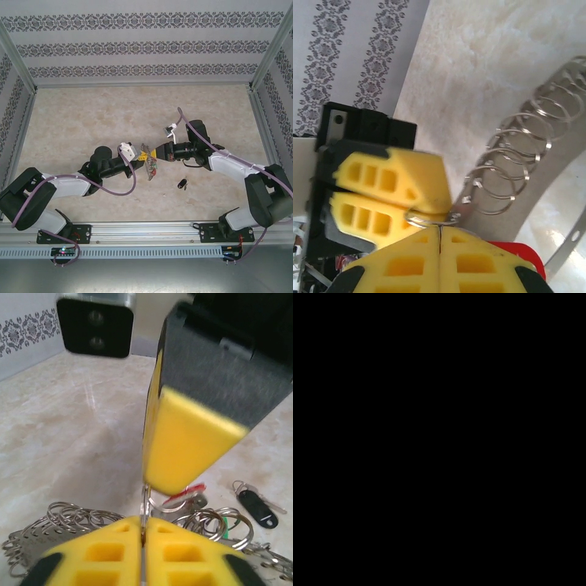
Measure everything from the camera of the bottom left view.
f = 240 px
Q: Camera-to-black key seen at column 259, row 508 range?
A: 25.5 centimeters
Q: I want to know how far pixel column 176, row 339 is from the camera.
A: 9.7 centimeters
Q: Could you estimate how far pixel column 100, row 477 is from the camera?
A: 30.1 centimeters
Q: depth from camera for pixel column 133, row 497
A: 27.5 centimeters
